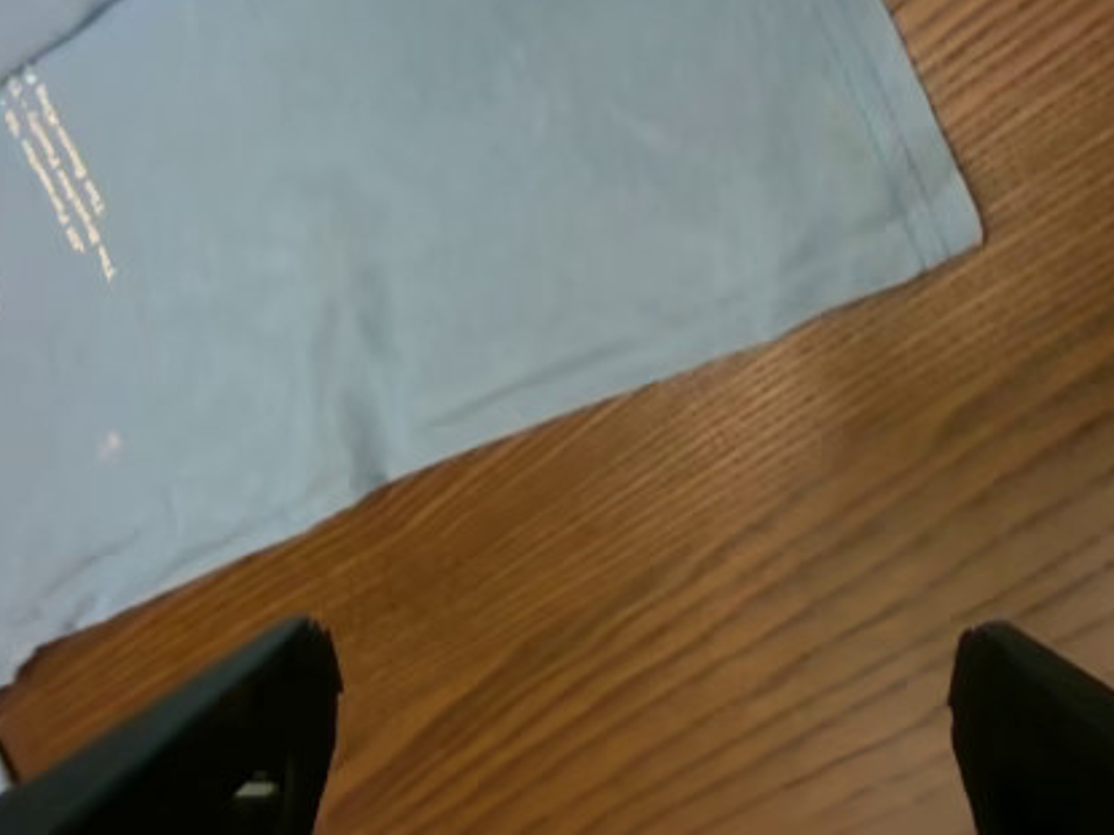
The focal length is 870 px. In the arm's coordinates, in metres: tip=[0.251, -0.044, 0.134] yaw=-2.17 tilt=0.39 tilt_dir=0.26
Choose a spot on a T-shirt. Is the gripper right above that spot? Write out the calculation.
T-shirt: pixel (492, 140)
Spot straight below the gripper: (807, 388)
Offset right in the picture ~ -0.092 m
Offset up in the picture ~ 0.066 m
Picture right, in the arm's axes = (cos(yaw), sin(yaw)) = (cos(-2.17), sin(-2.17)) = (-0.564, -0.826)
Picture up, in the arm's axes = (-sin(yaw), cos(yaw)) = (0.826, -0.564)
Move = offset right * picture right + offset up * picture up = -0.092 * (-0.564, -0.826) + 0.066 * (0.826, -0.564) = (0.106, 0.039) m
Goal = tip + move = (0.251, -0.044) + (0.106, 0.039) = (0.357, -0.005) m
Distance to move = sqrt(0.106**2 + 0.039**2) = 0.113 m
Lined up (within 0.02 m)? 0.113 >= 0.02, so no
